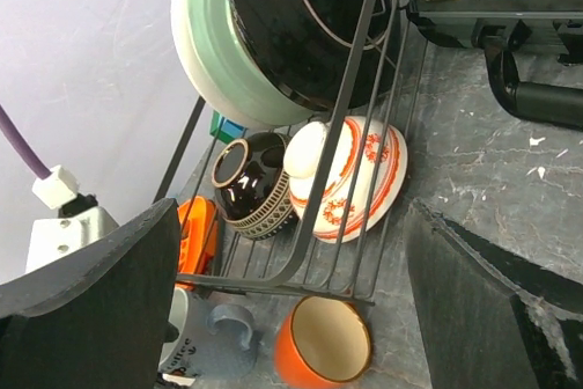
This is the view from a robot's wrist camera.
In the camera image, which way should you not move to go from the blue-grey mug toward the orange cup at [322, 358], right or left? left
When pixel columns are numbered from the left, which object has the smaller column index, the blue-grey mug or the orange cup? the blue-grey mug
